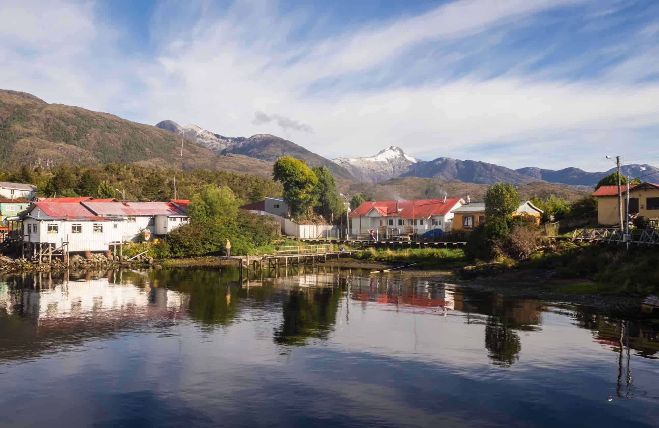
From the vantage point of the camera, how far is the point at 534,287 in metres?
37.7

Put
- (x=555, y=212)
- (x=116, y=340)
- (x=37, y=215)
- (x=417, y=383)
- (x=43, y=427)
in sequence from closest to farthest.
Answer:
(x=43, y=427) → (x=417, y=383) → (x=116, y=340) → (x=37, y=215) → (x=555, y=212)

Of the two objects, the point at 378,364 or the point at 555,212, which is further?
the point at 555,212

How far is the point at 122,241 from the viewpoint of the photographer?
191 ft

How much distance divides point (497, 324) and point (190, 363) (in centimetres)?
1679

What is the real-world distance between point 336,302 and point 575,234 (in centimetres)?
2460

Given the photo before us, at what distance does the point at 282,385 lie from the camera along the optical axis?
18.0 meters

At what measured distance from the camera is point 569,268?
38.4 m

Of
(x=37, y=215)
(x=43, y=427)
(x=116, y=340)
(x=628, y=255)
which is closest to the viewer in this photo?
(x=43, y=427)

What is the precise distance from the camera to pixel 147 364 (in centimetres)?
2012

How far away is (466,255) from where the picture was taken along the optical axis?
51594 mm

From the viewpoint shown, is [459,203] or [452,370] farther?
[459,203]

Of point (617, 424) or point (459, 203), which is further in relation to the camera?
point (459, 203)

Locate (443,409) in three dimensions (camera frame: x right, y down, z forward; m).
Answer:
(3.77, 6.47, 16.06)

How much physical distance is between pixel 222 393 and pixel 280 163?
6298cm

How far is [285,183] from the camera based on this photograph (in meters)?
79.2

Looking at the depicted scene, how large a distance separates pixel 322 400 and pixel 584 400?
9.05 meters

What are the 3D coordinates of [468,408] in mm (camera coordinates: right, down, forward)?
(4602, 6462, 16156)

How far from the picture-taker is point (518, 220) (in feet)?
156

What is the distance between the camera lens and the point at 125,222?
5878 cm

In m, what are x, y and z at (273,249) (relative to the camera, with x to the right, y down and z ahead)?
(-7.38, 4.63, 64.25)

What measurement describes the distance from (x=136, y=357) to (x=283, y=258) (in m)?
42.8

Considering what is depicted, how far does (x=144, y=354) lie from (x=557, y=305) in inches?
1009
